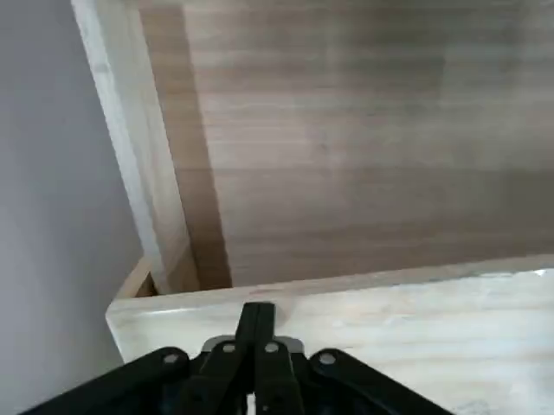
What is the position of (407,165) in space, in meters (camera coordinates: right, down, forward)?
(0.086, -0.031, 0.223)

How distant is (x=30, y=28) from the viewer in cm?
29.5

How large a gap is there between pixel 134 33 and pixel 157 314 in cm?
13.8

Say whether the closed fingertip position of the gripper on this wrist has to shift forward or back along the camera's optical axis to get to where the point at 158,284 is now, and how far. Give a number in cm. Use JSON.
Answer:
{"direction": "forward", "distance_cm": 2.7}

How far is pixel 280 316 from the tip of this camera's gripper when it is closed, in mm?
10

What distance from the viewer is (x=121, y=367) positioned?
99 millimetres

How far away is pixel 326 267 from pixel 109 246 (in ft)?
0.869

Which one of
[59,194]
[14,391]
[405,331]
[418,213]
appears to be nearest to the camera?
[405,331]

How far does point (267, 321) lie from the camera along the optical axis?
0.434 ft

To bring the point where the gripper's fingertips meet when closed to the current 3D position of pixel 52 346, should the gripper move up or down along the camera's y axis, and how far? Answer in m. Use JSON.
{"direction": "down", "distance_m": 0.129}

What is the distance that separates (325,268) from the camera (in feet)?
0.831

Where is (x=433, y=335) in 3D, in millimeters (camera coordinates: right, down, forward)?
(74, 59, 160)

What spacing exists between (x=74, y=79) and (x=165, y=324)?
0.274 meters

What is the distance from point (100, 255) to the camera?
38.8cm

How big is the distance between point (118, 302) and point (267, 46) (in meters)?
0.163

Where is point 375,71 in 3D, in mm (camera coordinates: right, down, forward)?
(58, -85, 202)

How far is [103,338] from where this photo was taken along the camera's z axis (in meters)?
0.438

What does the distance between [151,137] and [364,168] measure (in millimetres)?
134

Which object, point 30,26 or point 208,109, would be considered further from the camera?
point 30,26

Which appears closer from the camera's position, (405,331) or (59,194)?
(405,331)

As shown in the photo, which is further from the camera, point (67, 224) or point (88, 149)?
point (67, 224)

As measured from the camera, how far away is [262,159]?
0.728 ft

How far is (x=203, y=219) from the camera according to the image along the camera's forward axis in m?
0.238

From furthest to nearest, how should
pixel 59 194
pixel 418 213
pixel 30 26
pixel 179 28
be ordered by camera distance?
1. pixel 59 194
2. pixel 30 26
3. pixel 418 213
4. pixel 179 28

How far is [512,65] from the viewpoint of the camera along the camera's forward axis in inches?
7.89

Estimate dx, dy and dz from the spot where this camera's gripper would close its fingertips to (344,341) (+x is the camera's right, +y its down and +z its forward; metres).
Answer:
(0.040, 0.012, 0.006)

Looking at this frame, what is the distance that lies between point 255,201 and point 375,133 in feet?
0.298
